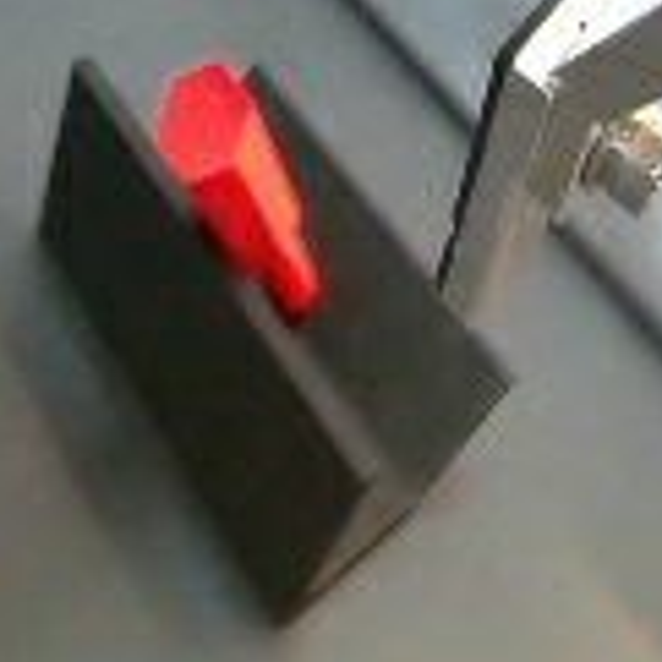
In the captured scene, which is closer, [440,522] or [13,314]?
[13,314]

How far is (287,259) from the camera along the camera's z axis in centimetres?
24.6

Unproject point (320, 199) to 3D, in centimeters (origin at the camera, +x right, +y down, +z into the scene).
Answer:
(-0.4, -3.3, 28.2)

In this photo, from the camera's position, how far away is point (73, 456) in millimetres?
220

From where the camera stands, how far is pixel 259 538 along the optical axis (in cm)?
22.0

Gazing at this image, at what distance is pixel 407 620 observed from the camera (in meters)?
0.24

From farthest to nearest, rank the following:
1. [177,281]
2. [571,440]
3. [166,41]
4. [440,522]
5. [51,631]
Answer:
[166,41] → [571,440] → [440,522] → [177,281] → [51,631]

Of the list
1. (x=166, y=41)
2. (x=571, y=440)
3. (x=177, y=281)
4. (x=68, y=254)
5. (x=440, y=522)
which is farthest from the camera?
(x=166, y=41)

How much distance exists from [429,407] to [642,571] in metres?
0.09

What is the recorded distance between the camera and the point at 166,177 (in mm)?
219

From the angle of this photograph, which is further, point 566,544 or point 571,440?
point 571,440

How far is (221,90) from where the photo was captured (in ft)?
0.60

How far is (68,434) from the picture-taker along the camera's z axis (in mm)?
223

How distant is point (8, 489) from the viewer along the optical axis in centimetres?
20.6

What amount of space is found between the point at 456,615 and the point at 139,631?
0.10m

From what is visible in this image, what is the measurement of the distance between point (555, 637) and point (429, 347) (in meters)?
0.07

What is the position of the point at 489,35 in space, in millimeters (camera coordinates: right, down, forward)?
(78, -110, 428)

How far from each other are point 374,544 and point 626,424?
0.14 metres

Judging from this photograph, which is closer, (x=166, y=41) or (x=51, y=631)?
(x=51, y=631)

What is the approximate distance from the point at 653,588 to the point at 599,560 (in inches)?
0.79

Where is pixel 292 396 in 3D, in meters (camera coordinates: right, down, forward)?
(-0.009, 0.011, 0.202)

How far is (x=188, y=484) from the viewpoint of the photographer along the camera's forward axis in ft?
0.77
